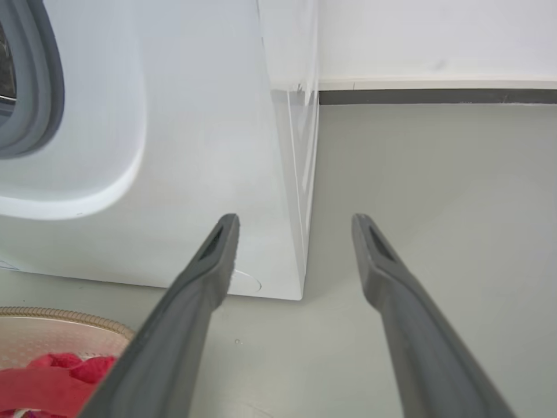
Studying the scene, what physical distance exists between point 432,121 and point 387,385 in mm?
621

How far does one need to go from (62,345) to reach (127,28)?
44.1 cm

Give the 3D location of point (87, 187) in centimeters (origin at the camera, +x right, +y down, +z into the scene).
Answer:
(-20.7, -2.3, 31.3)

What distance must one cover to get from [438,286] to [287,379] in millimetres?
281

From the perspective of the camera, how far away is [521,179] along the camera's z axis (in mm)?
564

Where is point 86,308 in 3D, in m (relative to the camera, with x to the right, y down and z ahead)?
(-0.343, 0.178, 0.516)

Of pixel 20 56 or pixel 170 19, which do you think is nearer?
pixel 170 19

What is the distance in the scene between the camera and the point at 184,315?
0.072 m

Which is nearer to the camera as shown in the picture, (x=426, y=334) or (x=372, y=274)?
(x=426, y=334)

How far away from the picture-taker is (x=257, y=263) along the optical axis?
14.21 inches

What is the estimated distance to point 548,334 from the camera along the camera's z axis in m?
0.389

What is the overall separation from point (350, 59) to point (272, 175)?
0.628m

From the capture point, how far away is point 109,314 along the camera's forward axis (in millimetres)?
504

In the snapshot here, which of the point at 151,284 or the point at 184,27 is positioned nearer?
the point at 184,27

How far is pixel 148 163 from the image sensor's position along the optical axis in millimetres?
237

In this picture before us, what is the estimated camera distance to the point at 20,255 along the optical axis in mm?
468

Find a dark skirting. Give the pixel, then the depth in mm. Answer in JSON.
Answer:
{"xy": [442, 96], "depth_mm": 731}

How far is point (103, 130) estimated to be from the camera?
0.797ft
